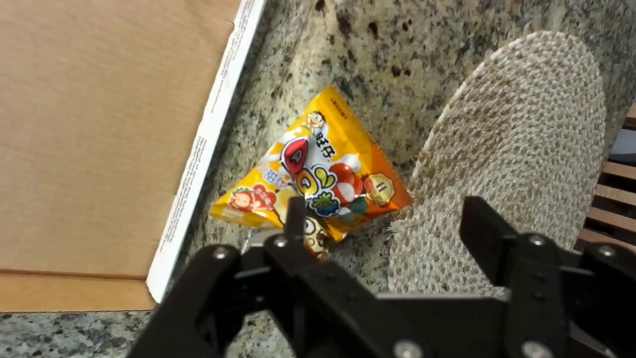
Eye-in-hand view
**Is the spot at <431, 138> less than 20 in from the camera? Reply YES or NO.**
YES

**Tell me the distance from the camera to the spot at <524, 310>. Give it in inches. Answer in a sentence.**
It's 3.2 in away.

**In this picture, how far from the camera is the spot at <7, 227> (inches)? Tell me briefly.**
Approximately 10.1 in.

